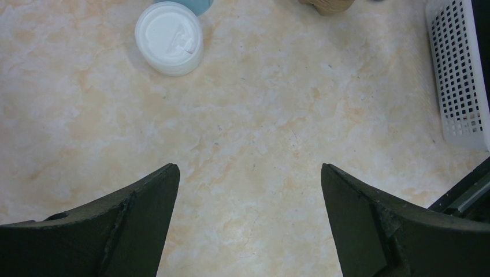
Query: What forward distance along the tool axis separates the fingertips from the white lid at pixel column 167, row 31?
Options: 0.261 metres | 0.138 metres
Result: 0.261 metres
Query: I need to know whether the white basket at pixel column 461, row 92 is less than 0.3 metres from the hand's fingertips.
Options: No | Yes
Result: No
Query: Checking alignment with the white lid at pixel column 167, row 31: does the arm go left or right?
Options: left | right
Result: left
